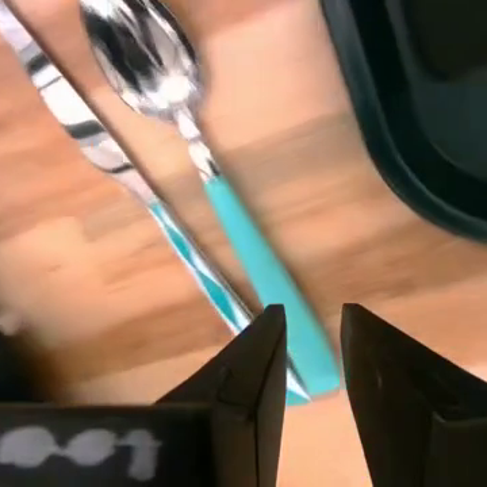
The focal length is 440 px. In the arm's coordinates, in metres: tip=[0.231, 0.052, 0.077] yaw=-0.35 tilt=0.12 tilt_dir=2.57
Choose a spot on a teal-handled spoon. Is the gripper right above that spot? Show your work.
Teal-handled spoon: at (198, 148)
Spot straight below the gripper: (324, 228)
Gap right in the picture ≈ -0.054 m
Gap up in the picture ≈ 0.035 m
Picture right, in the arm's axes = (cos(yaw), sin(yaw)) = (cos(-0.35), sin(-0.35)) = (0.939, -0.343)
Picture up, in the arm's axes = (-sin(yaw), cos(yaw)) = (0.343, 0.939)
Move = gap right × picture right + gap up × picture up = -0.054 × (0.939, -0.343) + 0.035 × (0.343, 0.939) = (-0.039, 0.051) m
Target = tip + move = (0.231, 0.052) + (-0.039, 0.051) = (0.192, 0.103) m
Length of the move = √((-0.039)² + 0.051²) = 0.064 m
Lined up (within 0.02 m)? 0.064 ≥ 0.02, so no
